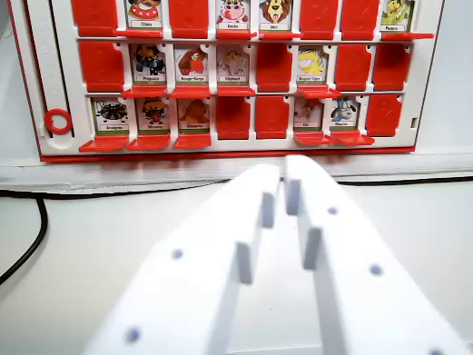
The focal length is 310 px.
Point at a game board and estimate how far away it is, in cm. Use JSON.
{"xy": [228, 46], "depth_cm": 24.3}
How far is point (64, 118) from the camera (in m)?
0.243
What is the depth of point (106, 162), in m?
0.259
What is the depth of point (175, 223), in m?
0.258
